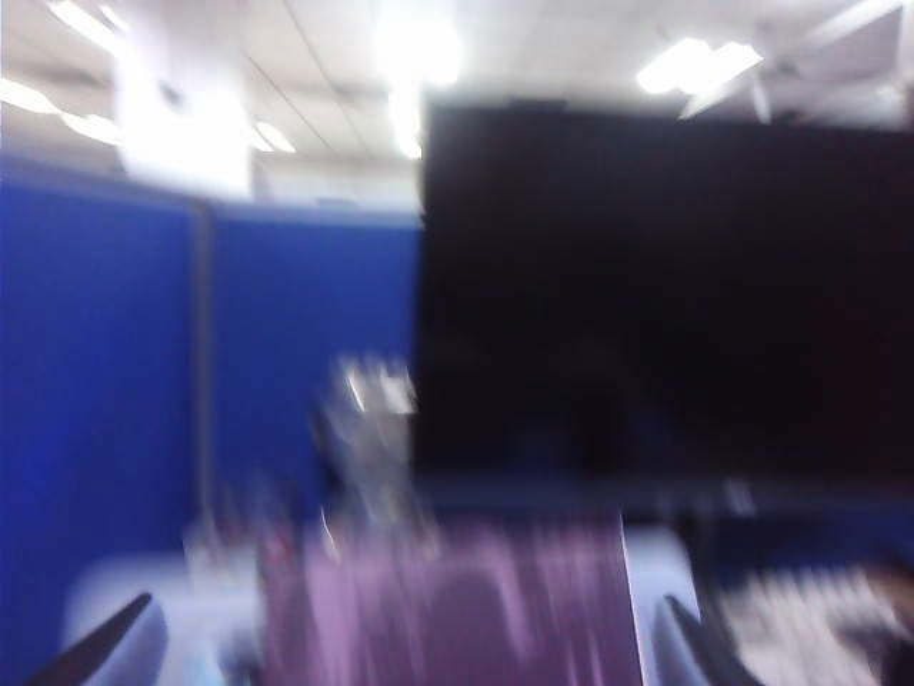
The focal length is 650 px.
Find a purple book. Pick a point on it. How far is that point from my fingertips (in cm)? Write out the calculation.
Where the fingertips would meet: pixel (405, 604), depth ≈ 9.5 cm
Purple book: pixel (506, 606), depth ≈ 25.0 cm
Ahead = object depth − fingertip depth = 25.0 − 9.5 = 15.5 cm
Right of the fingertips ≈ 2.4 cm
Down from the fingertips ≈ 6.3 cm
Total distance = √(ahead² + right² + down²) = √(15.5² + 2.4² + 6.3²) = 16.9 cm
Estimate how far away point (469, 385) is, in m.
0.565
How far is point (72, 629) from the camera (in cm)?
45.1
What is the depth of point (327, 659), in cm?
23.2
